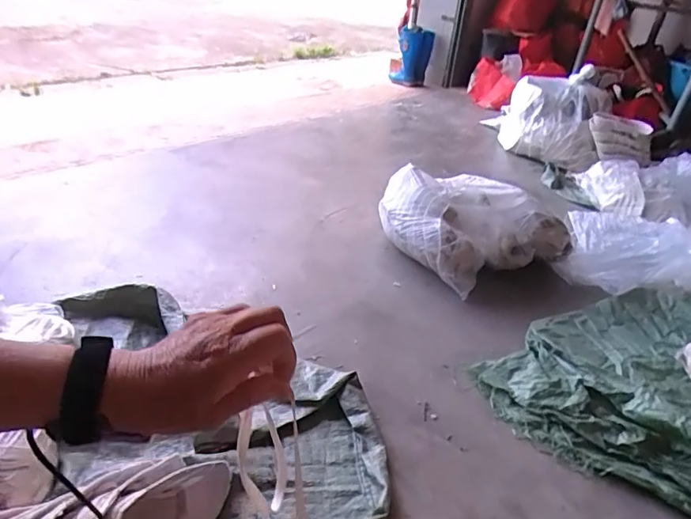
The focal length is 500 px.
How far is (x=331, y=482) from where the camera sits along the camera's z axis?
849 mm

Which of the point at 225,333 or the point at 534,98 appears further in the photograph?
the point at 534,98

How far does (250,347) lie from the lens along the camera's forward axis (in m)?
0.328

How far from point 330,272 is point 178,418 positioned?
1069 millimetres

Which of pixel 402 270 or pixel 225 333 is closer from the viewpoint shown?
pixel 225 333

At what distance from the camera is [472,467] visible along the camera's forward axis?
0.904m

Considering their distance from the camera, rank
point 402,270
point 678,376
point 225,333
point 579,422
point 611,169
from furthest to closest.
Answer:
point 611,169 > point 402,270 > point 678,376 > point 579,422 > point 225,333

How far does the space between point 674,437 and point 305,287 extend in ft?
2.854

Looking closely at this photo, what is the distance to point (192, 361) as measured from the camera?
12.74 inches

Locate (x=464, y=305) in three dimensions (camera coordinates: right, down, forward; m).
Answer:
(0.315, 0.123, 1.321)

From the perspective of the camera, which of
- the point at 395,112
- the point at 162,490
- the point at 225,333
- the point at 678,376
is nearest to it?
the point at 225,333

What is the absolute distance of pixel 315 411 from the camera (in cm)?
95.7

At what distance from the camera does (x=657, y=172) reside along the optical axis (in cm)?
183.4

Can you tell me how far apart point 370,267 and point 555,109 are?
1405 mm

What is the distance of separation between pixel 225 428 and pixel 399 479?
31.7cm

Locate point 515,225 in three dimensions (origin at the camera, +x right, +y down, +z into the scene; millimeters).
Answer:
(469, -93, 1373)

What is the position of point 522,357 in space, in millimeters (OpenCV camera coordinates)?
(394, 217, 1107)

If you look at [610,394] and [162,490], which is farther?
[610,394]

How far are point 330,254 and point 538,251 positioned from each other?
597 mm

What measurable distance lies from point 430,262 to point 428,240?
58 millimetres

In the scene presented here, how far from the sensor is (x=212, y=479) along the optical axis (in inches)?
30.64

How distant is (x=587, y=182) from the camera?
198.5 cm

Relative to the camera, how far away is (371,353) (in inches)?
44.29
